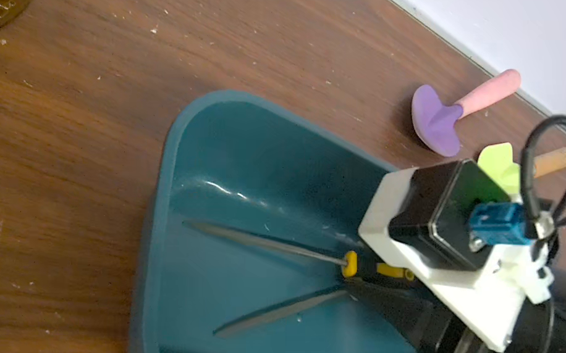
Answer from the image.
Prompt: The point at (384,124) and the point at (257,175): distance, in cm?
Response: 19.4

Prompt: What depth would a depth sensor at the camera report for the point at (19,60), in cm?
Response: 23.4

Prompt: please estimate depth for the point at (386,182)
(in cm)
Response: 18.7

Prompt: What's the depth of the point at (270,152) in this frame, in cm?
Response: 25.8

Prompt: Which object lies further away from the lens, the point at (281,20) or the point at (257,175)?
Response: point at (281,20)

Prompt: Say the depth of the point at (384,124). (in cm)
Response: 42.7

